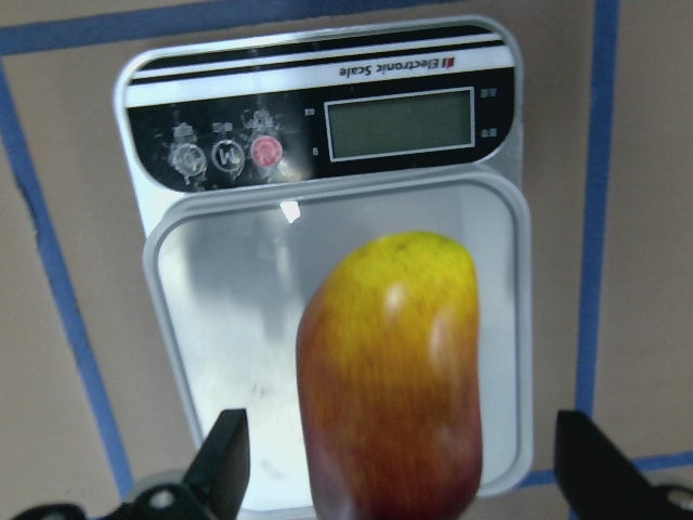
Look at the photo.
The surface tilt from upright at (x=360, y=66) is 88°.
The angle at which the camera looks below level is 70°.
